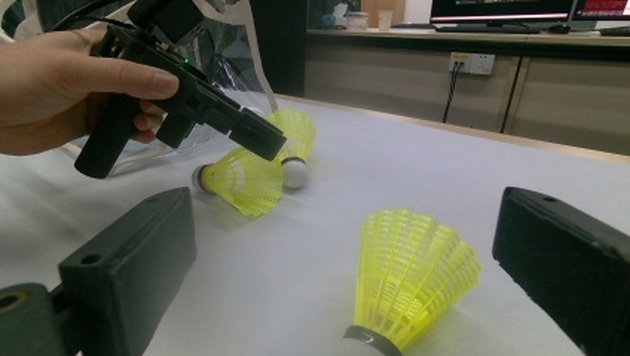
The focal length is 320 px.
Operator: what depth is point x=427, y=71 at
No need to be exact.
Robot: About 138 centimetres.
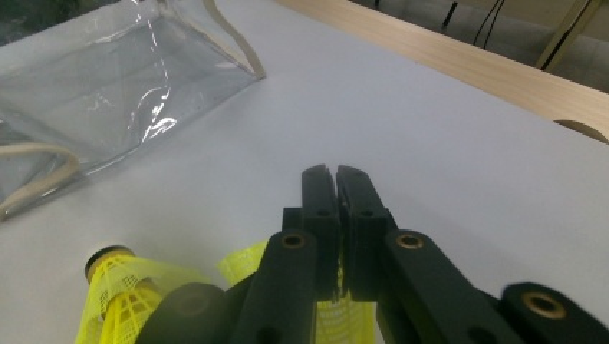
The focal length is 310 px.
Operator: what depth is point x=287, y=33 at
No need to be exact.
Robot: About 36 centimetres.
